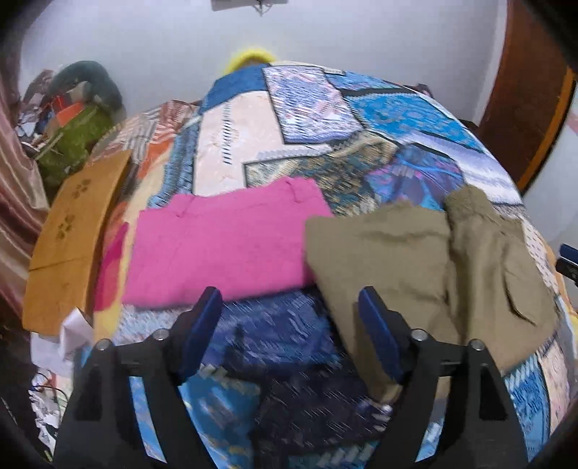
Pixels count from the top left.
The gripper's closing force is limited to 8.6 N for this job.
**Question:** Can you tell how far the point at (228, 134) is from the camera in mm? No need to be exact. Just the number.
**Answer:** 386

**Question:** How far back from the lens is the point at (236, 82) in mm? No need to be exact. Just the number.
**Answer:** 478

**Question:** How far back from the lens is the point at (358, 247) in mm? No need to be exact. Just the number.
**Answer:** 171

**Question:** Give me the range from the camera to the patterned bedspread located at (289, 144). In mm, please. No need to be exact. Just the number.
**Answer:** 375

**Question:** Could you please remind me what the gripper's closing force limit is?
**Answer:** The gripper's closing force is limited to 8.6 N.

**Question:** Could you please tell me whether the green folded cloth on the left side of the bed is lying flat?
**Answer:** The folded cloth on the left side of the bed is actually pink, and it is lying fairly flat.

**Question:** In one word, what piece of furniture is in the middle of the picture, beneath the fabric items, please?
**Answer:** Bed

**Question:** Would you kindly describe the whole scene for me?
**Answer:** A bed with a colourful, patchwork-style cover fills most of the view, and some fabric items are laid out on it. Dark gripper fingers reach in from the bottom edge. Behind the bed there is a pale wall, with something brown and wooden-looking at the upper right.

